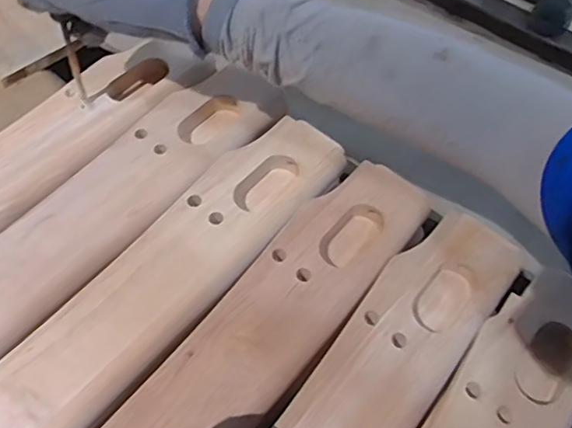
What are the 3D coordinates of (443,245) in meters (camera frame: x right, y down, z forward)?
(0.114, 0.023, 0.392)

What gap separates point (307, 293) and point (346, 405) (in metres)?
0.07

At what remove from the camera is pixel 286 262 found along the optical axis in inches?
14.86

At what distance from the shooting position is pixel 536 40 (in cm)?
74.3

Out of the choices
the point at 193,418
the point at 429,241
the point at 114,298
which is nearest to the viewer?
the point at 193,418

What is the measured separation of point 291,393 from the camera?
0.34m

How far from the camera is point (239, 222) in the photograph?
1.290 ft

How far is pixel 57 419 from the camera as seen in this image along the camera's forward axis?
0.32 meters

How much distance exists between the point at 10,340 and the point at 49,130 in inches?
6.48

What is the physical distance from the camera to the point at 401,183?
41.7 centimetres

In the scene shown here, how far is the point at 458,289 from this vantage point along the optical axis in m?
0.40

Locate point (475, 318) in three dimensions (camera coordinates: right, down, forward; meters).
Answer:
(0.125, 0.069, 0.360)

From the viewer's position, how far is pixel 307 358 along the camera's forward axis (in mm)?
346

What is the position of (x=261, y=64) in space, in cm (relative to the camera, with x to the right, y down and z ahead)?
(-1.5, -9.1, 32.7)

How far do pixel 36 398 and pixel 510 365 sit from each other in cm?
28.8

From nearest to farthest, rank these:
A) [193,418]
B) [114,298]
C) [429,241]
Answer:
[193,418] → [114,298] → [429,241]

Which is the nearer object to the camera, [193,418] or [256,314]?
[193,418]

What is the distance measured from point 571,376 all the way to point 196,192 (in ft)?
0.93

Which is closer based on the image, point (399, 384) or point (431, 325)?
point (399, 384)

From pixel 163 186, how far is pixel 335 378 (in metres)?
0.18

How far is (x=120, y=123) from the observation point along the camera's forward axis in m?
0.43

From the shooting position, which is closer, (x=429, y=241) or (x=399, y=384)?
(x=399, y=384)

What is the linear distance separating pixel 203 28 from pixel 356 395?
0.779ft
